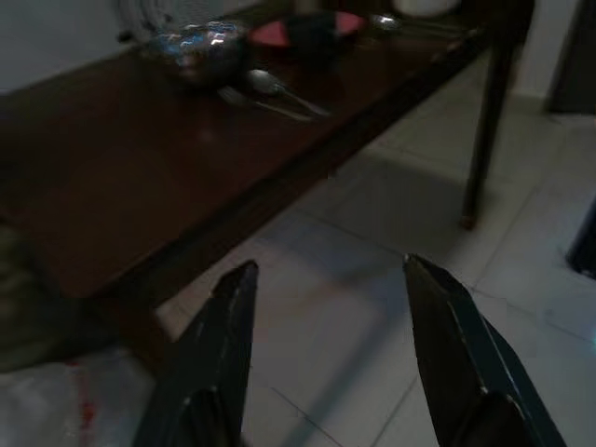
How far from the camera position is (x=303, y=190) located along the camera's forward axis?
1.400 feet

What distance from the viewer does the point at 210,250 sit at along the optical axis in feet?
1.19

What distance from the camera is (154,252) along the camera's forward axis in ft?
1.04

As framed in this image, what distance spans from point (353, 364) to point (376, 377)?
0.06 m

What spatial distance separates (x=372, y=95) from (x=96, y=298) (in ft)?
1.23

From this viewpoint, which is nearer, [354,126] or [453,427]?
[453,427]

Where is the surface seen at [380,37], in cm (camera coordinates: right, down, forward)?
(13.2, -31.2, 63.8)

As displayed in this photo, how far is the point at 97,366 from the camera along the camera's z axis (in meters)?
0.87

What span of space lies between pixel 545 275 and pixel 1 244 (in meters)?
1.32

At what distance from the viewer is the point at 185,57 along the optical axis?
51.4cm

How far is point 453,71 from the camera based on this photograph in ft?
2.00

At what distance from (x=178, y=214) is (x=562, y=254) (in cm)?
109.6

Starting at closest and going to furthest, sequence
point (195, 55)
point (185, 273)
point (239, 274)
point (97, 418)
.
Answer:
point (239, 274) < point (185, 273) < point (195, 55) < point (97, 418)

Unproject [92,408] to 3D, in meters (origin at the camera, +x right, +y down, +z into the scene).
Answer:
(-0.421, 0.374, 0.762)

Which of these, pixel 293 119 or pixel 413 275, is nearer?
pixel 413 275

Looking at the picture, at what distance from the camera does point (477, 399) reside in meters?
0.07

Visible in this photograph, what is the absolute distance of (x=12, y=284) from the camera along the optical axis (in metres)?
0.78

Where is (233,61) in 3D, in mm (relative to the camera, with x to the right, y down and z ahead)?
(-99, -233, 548)

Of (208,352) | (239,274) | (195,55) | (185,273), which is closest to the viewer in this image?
(208,352)

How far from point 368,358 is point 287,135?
0.66 m

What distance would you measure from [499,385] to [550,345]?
0.98m

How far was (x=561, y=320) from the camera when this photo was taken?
2.959 feet
